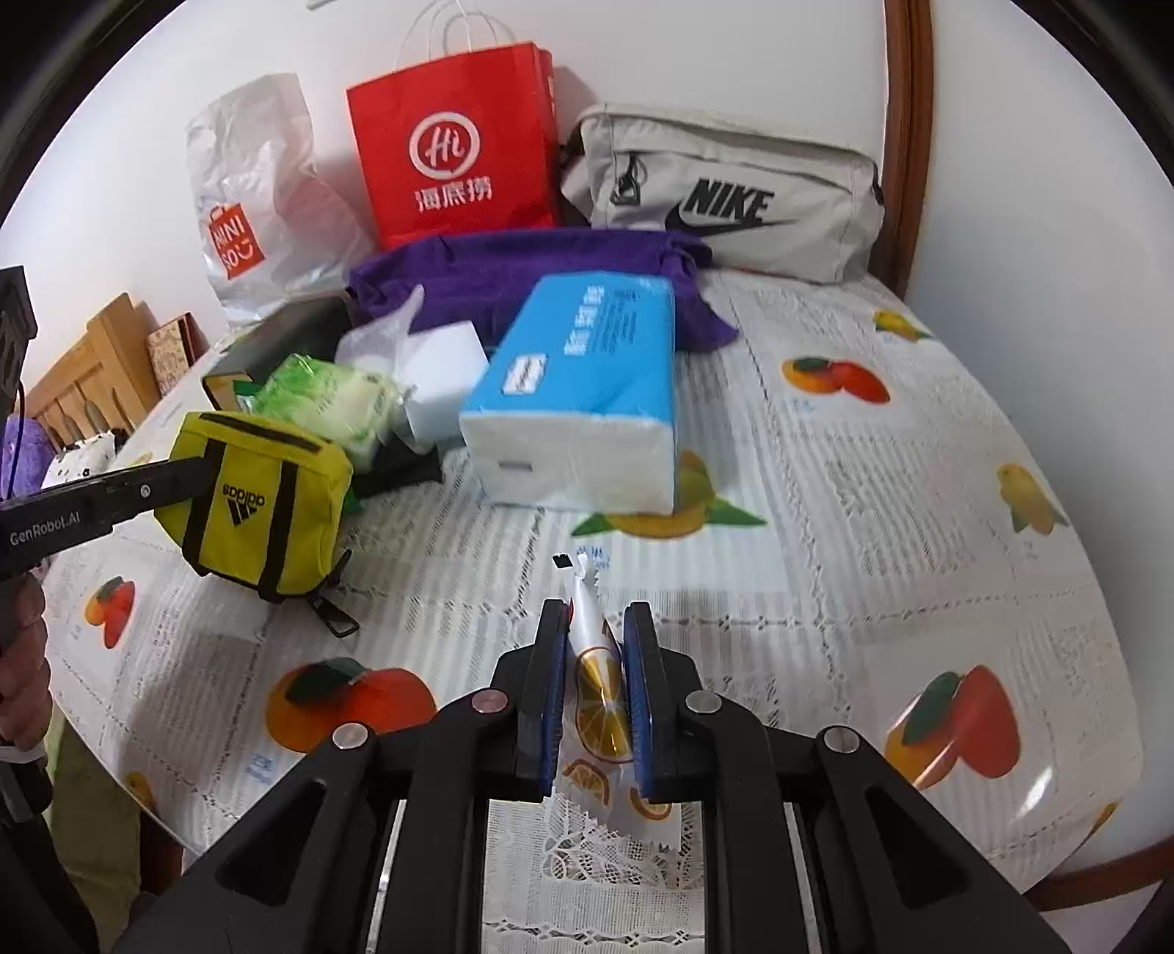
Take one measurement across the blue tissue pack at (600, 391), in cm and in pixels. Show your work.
Actual size ≈ 8.4 cm
Opposite edges: (473, 390), (673, 393)
Size in the image = √((673 - 473)² + (393 - 390)²) = 200 px
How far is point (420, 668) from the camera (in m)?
0.158
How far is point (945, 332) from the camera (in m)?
0.457
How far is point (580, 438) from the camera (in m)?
0.177
